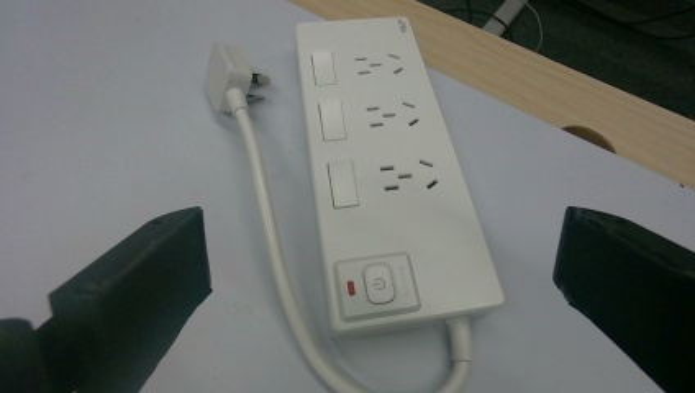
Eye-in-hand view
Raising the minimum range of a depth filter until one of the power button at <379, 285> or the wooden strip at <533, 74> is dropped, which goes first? the power button
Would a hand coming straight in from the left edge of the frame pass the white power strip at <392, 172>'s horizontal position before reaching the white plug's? no
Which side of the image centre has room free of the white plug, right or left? right
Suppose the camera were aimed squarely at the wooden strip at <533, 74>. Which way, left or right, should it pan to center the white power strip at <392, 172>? left
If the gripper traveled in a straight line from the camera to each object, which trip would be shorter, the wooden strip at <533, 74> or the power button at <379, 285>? the power button
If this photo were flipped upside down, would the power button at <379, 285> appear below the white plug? no
